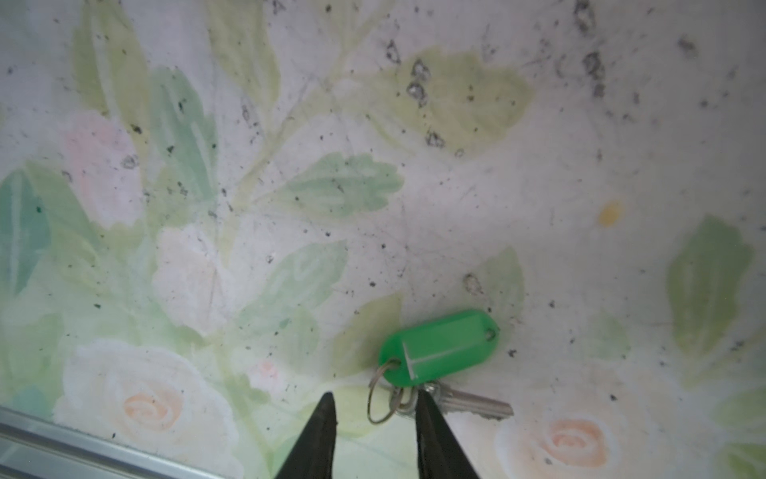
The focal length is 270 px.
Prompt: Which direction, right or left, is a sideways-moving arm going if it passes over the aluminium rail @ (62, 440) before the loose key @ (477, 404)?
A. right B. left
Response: A.

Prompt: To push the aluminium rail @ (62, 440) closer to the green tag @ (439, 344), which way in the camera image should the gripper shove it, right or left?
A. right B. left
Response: A.

